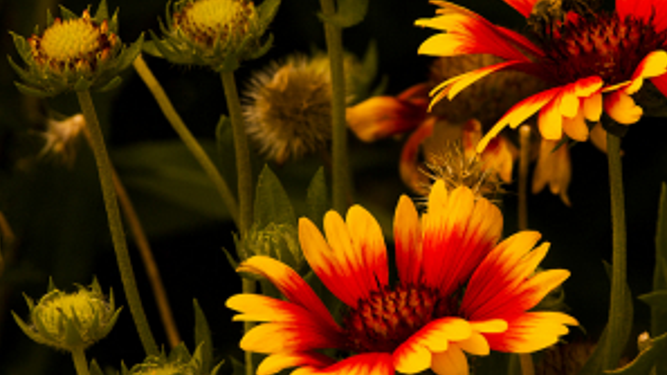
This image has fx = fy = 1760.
**Could you tell me how long the flower center disc at (600, 46) is in the real world?
[A] 2.3 centimetres [B] 10.9 centimetres [C] 5.0 centimetres**
A

**What's the spatial distance between the thin stalk at (243, 209) and the flower center disc at (600, 46)?
[A] 14.2 centimetres [B] 26.3 centimetres [C] 7.7 centimetres**
C

